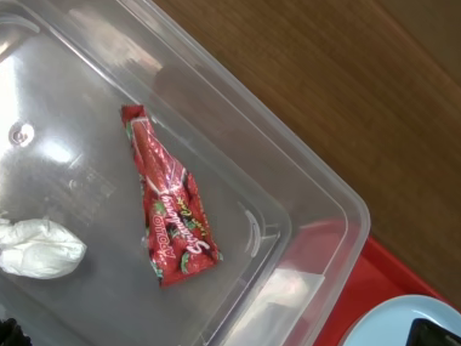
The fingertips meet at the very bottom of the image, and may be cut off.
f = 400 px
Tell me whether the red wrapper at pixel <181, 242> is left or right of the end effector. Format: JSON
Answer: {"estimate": "left"}
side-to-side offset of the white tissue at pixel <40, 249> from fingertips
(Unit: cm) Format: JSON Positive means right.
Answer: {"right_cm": -11.1}
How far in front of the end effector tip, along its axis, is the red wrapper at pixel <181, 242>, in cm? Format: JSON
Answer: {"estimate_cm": 18.1}
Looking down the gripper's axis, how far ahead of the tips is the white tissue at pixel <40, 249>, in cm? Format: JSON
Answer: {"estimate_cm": 13.7}
